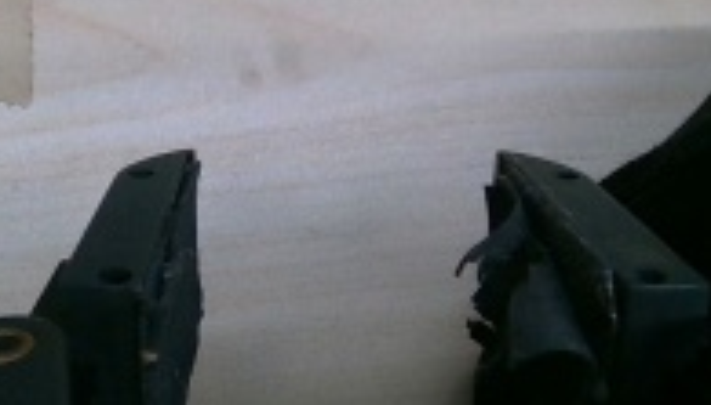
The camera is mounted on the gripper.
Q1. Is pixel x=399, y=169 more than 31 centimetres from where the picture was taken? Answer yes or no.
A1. No

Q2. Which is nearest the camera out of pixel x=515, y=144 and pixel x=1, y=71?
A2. pixel x=1, y=71

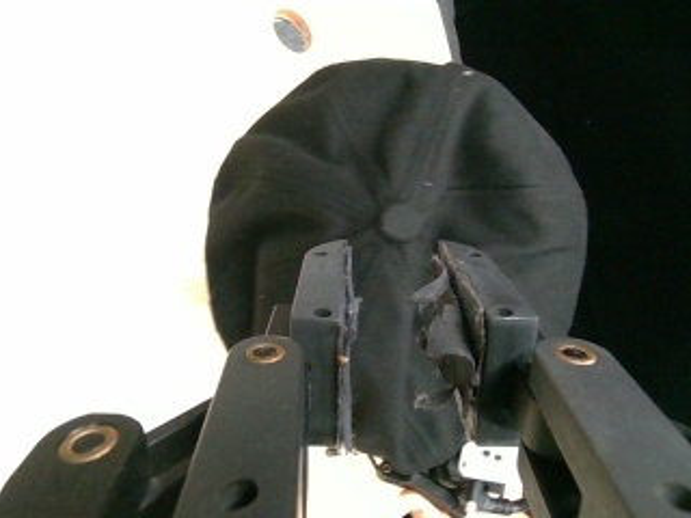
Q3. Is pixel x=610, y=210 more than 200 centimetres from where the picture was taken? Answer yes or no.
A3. No

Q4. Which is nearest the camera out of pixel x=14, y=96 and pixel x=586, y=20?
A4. pixel x=14, y=96

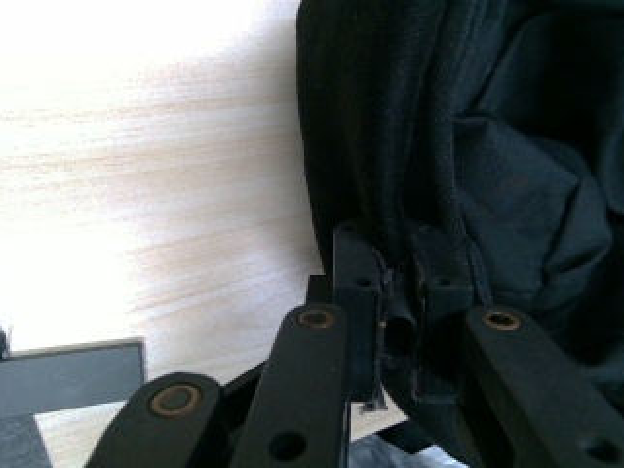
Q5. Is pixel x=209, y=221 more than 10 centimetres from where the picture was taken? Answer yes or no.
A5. Yes

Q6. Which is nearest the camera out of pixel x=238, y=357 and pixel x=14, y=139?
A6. pixel x=14, y=139

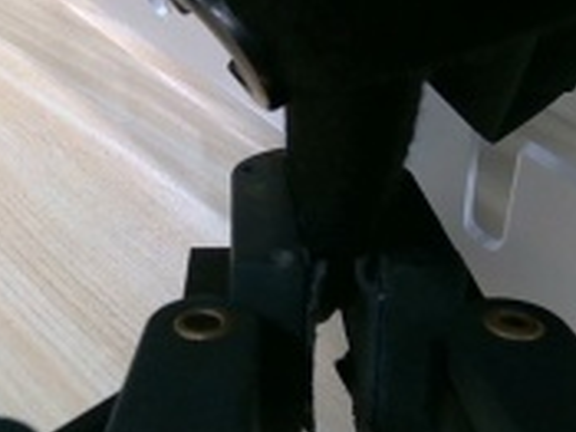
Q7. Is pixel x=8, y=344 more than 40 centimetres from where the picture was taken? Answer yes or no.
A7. No

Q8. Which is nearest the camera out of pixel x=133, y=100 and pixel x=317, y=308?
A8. pixel x=317, y=308

